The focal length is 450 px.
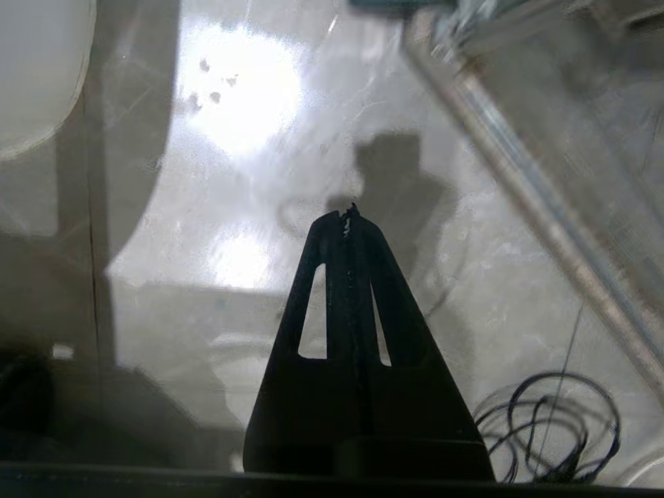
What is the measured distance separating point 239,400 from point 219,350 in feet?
0.233

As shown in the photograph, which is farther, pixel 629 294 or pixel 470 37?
pixel 629 294

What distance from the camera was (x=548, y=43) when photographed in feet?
1.575

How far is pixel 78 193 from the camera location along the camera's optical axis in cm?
49.8

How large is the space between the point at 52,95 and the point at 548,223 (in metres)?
0.559

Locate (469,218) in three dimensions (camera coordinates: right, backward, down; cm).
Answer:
(16.1, -53.5, -3.7)

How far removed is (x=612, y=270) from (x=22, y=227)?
2.281 feet

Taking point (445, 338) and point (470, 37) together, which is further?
point (445, 338)

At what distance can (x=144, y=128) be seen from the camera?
48.7 cm

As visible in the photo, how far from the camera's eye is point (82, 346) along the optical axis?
0.532 metres

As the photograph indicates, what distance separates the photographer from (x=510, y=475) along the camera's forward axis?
1.937 ft

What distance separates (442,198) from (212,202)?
269mm

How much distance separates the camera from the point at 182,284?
535 millimetres

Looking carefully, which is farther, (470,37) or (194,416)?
(194,416)

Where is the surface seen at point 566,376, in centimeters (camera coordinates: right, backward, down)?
(29.4, -57.6, 16.1)

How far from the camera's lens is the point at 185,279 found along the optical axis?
21.03 inches

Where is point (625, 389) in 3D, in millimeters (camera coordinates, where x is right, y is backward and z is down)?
(372, -585, 179)

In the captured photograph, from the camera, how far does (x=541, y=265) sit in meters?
0.552

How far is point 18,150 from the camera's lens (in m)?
0.478

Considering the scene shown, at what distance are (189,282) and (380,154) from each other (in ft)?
0.902

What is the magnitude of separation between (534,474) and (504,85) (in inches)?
19.29
